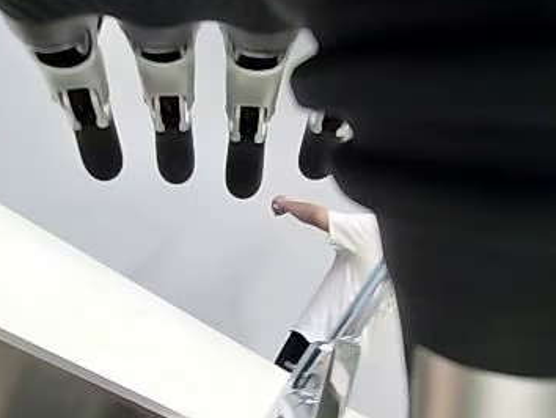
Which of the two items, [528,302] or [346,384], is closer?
[528,302]

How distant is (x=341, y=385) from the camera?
0.381 meters

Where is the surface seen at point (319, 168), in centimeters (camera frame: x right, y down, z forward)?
(1.5, -1.4, 18.6)

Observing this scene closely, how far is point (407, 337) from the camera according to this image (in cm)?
6.8

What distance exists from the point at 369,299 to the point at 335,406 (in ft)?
0.319

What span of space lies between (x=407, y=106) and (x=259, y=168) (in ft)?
0.473

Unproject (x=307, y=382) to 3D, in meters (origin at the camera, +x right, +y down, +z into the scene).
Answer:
(0.024, 0.146, 0.402)

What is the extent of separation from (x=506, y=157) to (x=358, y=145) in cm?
1.8

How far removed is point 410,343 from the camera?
6.7 cm

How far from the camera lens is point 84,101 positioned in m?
0.157

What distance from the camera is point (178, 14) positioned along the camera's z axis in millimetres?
97

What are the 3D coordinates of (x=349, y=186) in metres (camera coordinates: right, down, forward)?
(0.009, -0.003, 0.065)

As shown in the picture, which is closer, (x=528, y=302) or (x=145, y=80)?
(x=528, y=302)

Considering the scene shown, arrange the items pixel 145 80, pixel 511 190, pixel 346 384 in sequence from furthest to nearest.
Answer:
1. pixel 346 384
2. pixel 145 80
3. pixel 511 190

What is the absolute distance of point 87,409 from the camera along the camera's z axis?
339mm

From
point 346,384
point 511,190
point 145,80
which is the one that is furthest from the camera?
point 346,384

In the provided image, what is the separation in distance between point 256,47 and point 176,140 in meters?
0.061

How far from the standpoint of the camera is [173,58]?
14.1 cm

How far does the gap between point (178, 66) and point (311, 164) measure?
0.064m

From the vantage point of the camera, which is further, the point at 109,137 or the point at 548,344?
the point at 109,137

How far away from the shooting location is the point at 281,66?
14.6 centimetres

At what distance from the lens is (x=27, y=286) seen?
49.6 cm

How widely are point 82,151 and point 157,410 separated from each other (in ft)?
0.861
